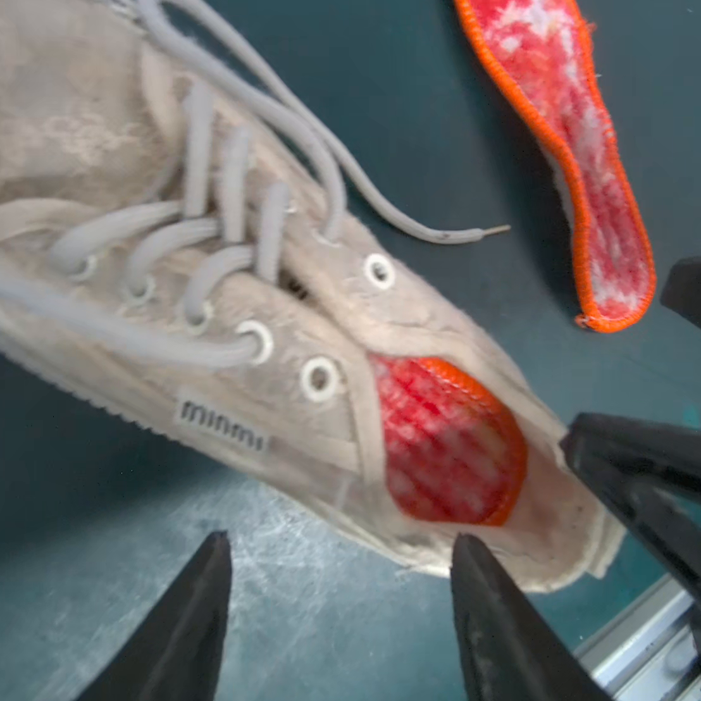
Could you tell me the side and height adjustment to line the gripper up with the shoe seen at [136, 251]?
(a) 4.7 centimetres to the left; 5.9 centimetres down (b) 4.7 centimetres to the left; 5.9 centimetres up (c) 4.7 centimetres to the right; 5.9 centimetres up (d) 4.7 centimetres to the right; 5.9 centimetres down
b
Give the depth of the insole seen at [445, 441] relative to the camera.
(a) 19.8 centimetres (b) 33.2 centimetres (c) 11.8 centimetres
c
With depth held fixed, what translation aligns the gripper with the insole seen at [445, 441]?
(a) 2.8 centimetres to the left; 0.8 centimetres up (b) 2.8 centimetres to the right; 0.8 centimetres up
b
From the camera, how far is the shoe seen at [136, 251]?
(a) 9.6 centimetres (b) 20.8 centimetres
a
